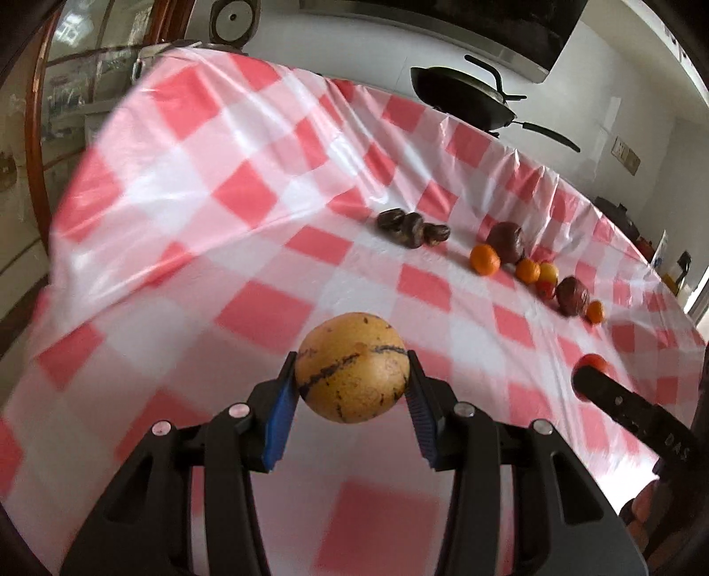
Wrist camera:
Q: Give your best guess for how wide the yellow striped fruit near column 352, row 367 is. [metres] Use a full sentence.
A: To fit around the yellow striped fruit near column 352, row 367, the fingers should spread 0.043 m.
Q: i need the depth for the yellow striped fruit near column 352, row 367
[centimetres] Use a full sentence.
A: The yellow striped fruit near column 352, row 367 lies at roughly 8.9 cm from the camera.
